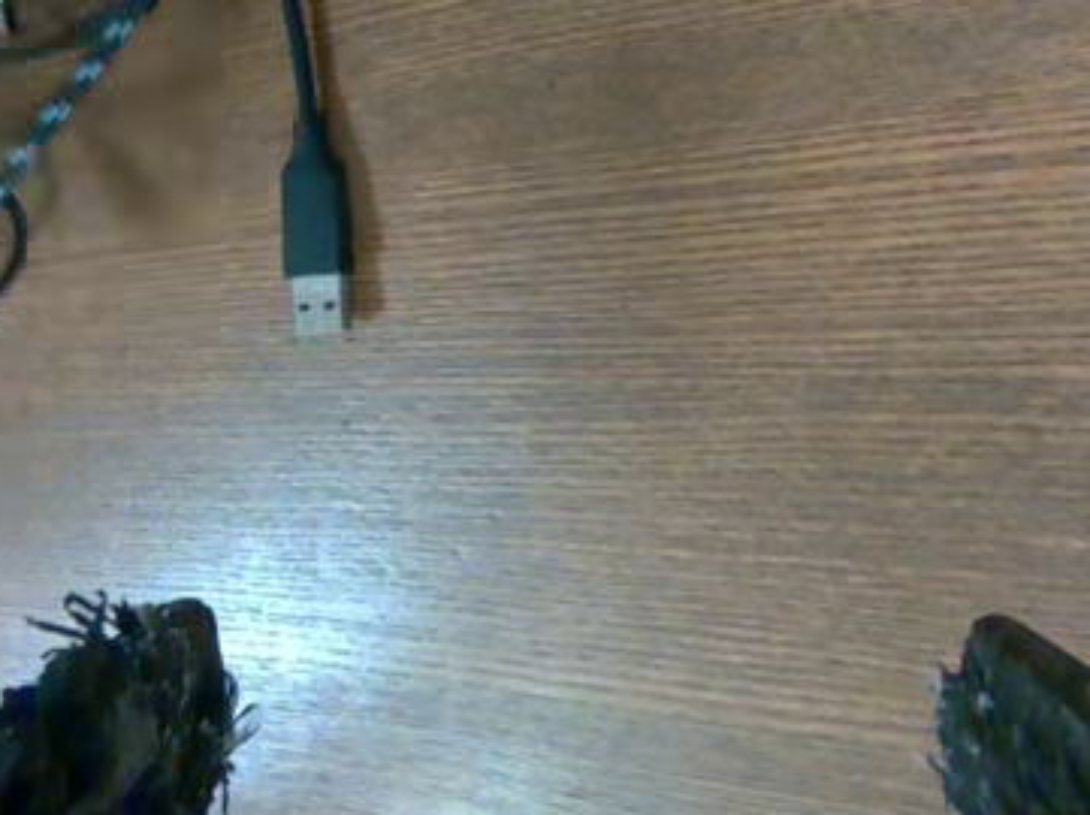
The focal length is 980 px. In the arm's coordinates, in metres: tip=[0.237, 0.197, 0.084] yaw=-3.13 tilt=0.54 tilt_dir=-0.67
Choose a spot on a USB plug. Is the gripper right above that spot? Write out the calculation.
USB plug: pixel (312, 242)
Going straight down, the gripper lands at: (819, 445)
Gap right in the picture: about -0.114 m
Gap up in the picture: about 0.035 m
Picture right, in the arm's axes = (cos(yaw), sin(yaw)) = (cos(-3.13), sin(-3.13)) = (-1.000, -0.012)
Picture up, in the arm's axes = (-sin(yaw), cos(yaw)) = (0.012, -1.000)
Move = gap right * picture right + gap up * picture up = -0.114 * (-1.000, -0.012) + 0.035 * (0.012, -1.000) = (0.114, -0.034) m
New position = tip + move = (0.237, 0.197) + (0.114, -0.034) = (0.351, 0.163) m
Length of the move = sqrt(0.114^2 + (-0.034)^2) = 0.119 m
Lined up (within 0.02 m)? 0.119 >= 0.02, so no
